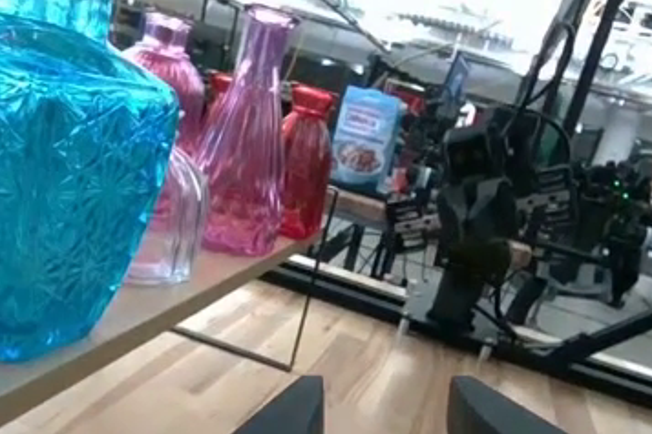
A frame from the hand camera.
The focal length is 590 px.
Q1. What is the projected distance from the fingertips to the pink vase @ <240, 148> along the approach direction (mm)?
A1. 276 mm

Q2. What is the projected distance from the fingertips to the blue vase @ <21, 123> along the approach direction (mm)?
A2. 62 mm

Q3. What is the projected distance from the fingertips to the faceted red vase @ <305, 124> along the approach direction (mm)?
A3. 342 mm

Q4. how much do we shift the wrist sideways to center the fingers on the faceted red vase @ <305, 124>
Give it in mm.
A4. left: 36 mm

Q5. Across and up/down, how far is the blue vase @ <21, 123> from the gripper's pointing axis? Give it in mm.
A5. left: 93 mm and up: 47 mm

